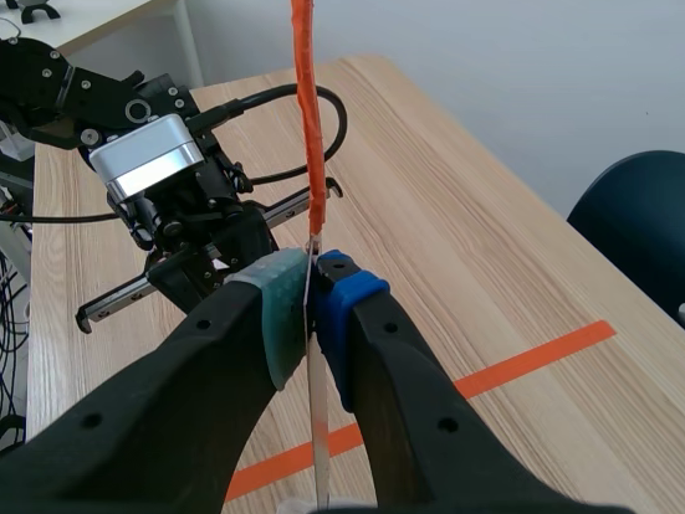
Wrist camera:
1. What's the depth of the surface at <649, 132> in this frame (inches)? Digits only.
36.4
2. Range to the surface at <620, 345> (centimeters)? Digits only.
45.6
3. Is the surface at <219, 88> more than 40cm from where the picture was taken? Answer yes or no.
Yes.
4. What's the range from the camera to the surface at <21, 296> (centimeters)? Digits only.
133.3
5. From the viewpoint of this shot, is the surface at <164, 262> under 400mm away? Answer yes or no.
Yes.
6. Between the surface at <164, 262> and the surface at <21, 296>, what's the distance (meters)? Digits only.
1.329
